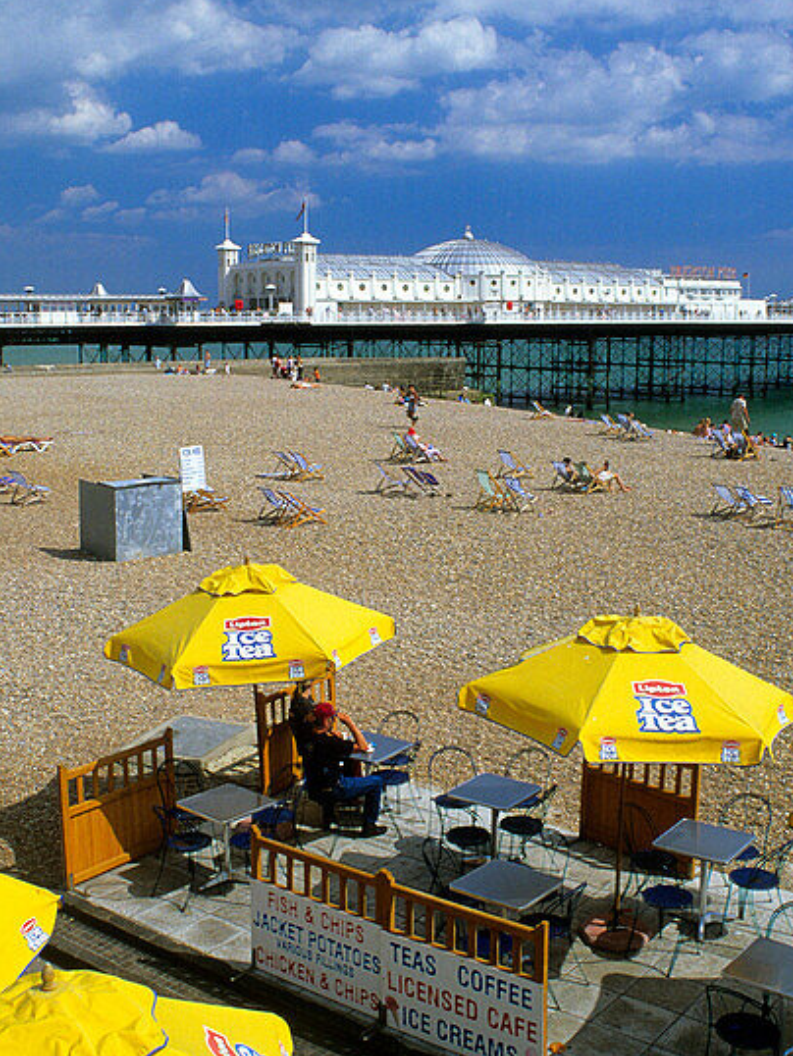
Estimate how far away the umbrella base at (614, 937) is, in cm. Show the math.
Opposite edges: (581, 935), (648, 939)
Real size ~ 35.4 cm
Size in pixels = sqrt((648 - 581)**2 + (939 - 935)**2) = 67 px
Focal length ~ 1170 px
Distance = focal length * real size / size in pixels = 1170 * 35.4 / 67 = 618.2 cm
